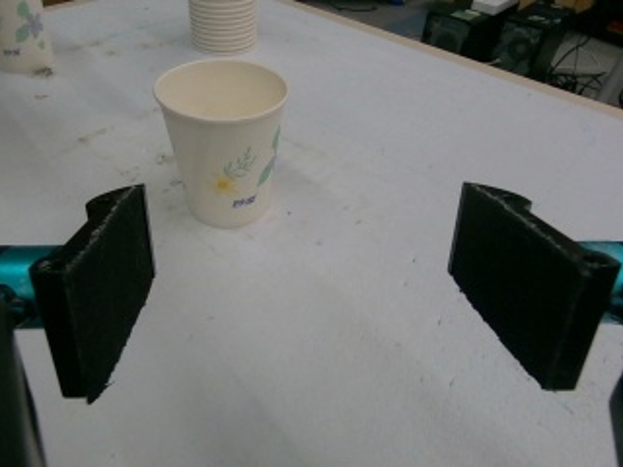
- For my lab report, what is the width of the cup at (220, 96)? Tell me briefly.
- The cup at (220, 96): about 0.061 meters.
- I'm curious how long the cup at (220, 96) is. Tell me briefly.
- My estimate is 0.097 meters.
